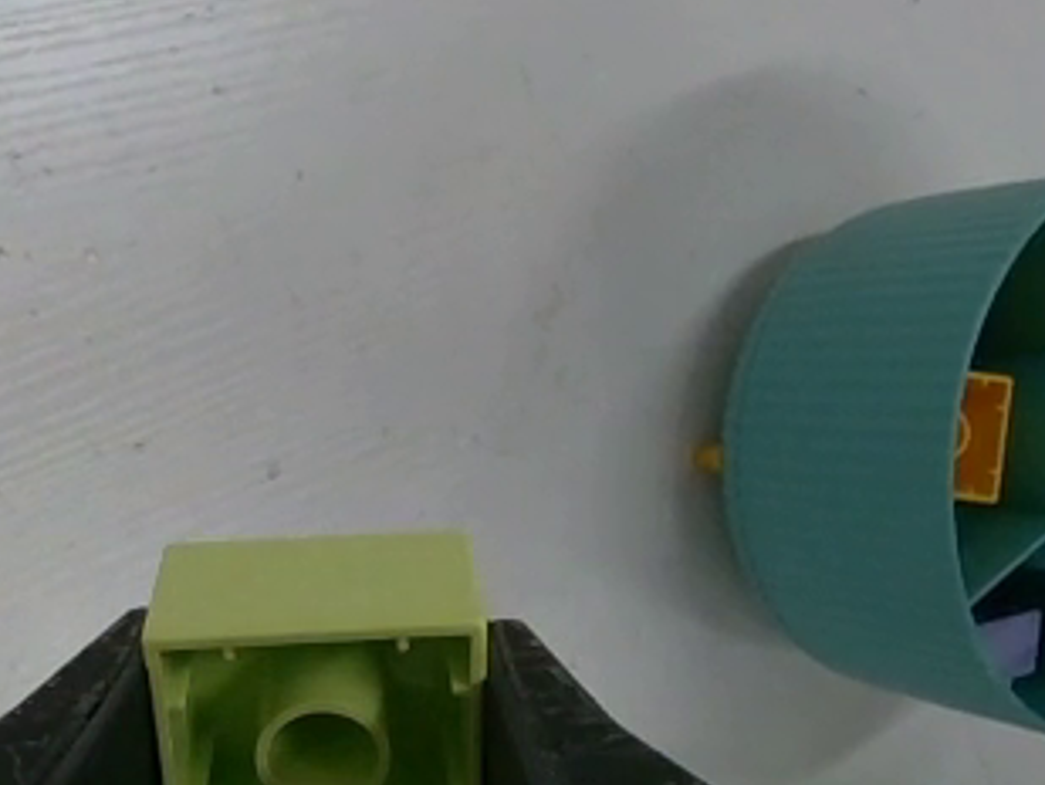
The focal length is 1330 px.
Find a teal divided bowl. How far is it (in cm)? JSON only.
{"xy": [931, 292], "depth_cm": 32.2}
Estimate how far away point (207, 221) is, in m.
0.310
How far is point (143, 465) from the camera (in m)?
0.308
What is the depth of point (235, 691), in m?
0.134
